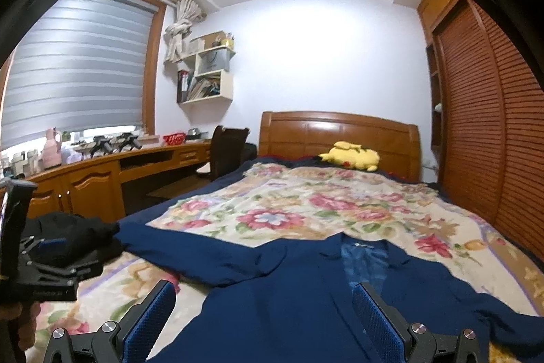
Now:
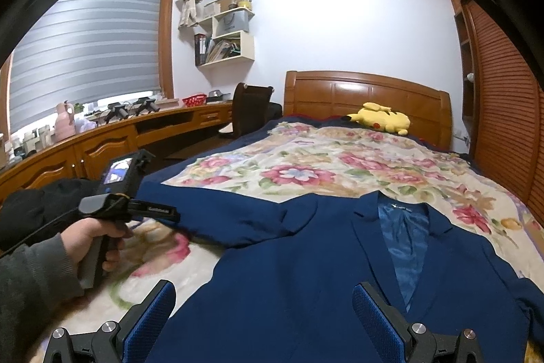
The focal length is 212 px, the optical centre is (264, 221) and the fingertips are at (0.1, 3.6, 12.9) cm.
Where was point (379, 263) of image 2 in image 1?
[340, 295]
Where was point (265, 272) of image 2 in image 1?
[244, 307]
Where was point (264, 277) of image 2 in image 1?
[244, 310]
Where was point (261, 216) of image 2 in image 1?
[238, 260]
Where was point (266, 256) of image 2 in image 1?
[245, 293]
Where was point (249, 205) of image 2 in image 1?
[228, 249]
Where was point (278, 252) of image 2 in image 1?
[255, 290]
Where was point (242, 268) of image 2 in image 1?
[225, 304]
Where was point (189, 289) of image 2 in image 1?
[182, 321]
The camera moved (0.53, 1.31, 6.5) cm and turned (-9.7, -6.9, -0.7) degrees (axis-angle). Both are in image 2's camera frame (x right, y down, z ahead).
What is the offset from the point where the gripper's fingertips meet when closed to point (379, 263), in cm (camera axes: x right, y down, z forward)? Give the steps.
Same point in image 1: (340, 295)
Lens distortion: too large to triangulate
Depth ~ 26.5 cm
Right of the camera ~ 16.6 cm
Down from the camera ~ 6.0 cm
From the fingertips = (right, down, depth) - fingertips = (16.6, 6.0, 26.5) - (0.1, 3.6, 12.9) = (16.5, 2.4, 13.6) cm
Between the fingers? no
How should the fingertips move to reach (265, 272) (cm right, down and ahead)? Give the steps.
Same point in image 1: (244, 307)
Lens distortion: small
With the camera's turn undone = (244, 307) rotated by (9.7, 6.9, 0.7) degrees = (269, 267)
Disparity in y = 267 - 272 = -5 px, too small to triangulate
Depth ~ 24.7 cm
Right of the camera ~ 0.1 cm
Down from the camera ~ 6.1 cm
From the fingertips = (right, down, depth) - fingertips = (0.1, 6.1, 24.7) - (0.1, 3.6, 12.9) = (0.0, 2.5, 11.8) cm
Between the fingers? no
